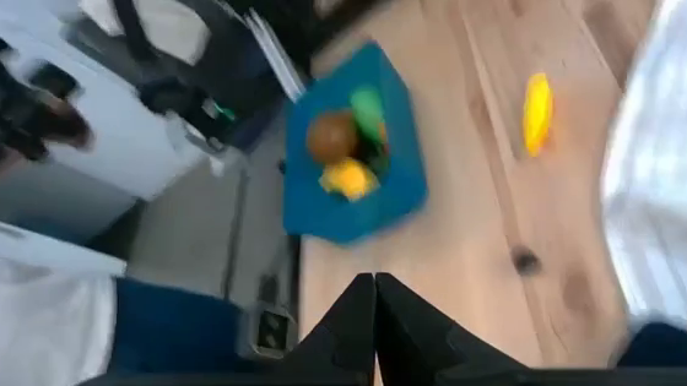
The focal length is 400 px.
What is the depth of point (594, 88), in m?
0.28
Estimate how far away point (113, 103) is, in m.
2.83
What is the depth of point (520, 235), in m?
0.28
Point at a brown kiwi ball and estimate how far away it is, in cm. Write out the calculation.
Pixel: (330, 140)
Opposite edges: (328, 112), (335, 162)
Apparent size = √((335 - 328)² + (162 - 112)²) = 50 px
True size ≈ 4.9 cm
Distance from the camera = focal length × true size / apparent size = 400 × 4.9 / 50 = 39.2 cm
